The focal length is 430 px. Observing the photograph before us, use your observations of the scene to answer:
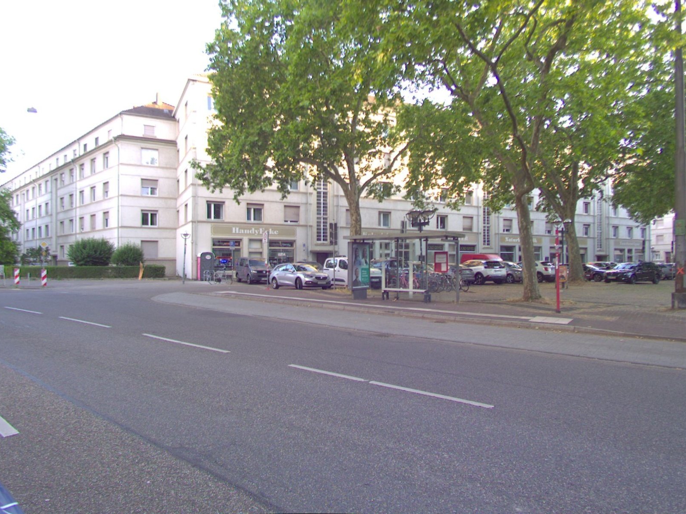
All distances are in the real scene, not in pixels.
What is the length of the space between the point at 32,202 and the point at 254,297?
61.6m

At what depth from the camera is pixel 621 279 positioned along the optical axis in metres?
29.4

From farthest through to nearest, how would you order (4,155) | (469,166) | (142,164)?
(4,155)
(142,164)
(469,166)

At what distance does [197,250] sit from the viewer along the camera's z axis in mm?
34924

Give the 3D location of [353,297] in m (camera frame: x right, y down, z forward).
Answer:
(0.41, 1.57, 16.93)

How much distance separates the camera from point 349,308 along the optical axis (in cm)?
1487

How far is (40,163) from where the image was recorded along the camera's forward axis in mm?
58653

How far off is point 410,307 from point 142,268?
26.5m

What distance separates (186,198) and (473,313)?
30471 mm

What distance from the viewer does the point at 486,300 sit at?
57.1 ft

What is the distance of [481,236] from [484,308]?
39.1 m

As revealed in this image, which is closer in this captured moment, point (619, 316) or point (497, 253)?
point (619, 316)

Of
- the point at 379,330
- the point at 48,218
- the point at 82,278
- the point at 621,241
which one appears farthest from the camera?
the point at 621,241

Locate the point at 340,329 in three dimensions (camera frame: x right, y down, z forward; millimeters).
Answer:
(-91, 1826, 11159)

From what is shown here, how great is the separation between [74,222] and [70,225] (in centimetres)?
218

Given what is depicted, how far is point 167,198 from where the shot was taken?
42263 millimetres

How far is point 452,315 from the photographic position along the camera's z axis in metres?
13.0

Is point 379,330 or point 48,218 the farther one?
point 48,218

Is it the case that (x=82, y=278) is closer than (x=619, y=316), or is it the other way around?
(x=619, y=316)

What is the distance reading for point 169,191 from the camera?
42.4 m

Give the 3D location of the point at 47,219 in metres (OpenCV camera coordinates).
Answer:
(-40.60, -4.97, 56.08)

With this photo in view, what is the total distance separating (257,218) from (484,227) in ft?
91.9

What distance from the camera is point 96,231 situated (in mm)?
44050
